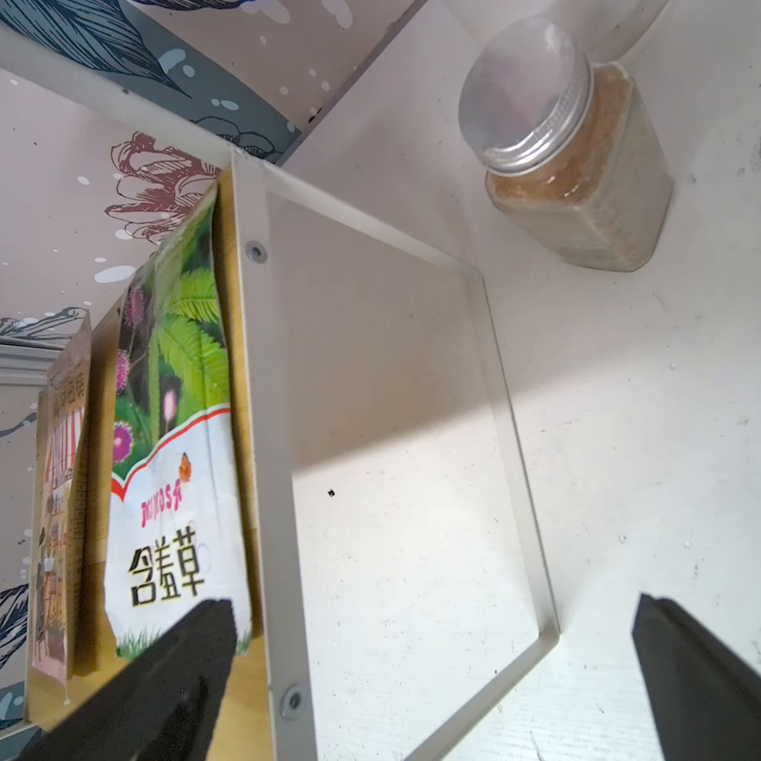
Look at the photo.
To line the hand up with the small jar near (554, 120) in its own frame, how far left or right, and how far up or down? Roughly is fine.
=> Go 0.04 m right and 0.09 m up.
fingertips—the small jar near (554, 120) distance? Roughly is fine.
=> 0.14 m from the fingertips.
